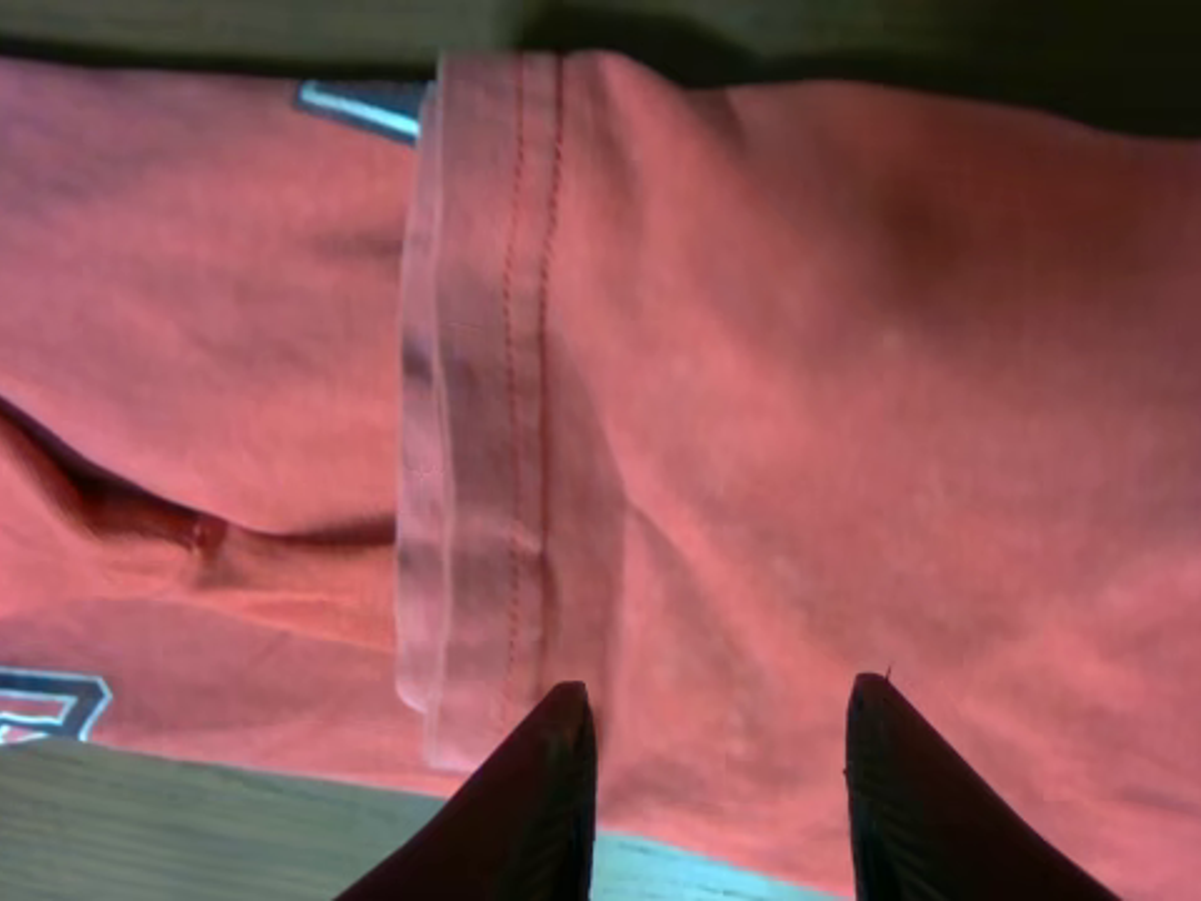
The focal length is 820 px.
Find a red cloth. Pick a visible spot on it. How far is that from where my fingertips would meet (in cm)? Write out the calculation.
Where the fingertips would meet: pixel (714, 745), depth: about 9.5 cm
Red cloth: pixel (992, 401), depth: about 15.1 cm
Forward = object depth - fingertip depth = 15.1 - 9.5 = 5.6 cm
Right of the fingertips: about 5.2 cm
Down from the fingertips: about -4.3 cm
Total distance = sqrt(forward^2 + right^2 + down^2) = sqrt(5.6^2 + 5.2^2 + (-4.3)^2) = 8.8 cm
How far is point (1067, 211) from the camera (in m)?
0.143
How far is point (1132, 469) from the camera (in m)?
0.152
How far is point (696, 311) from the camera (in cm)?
15.1
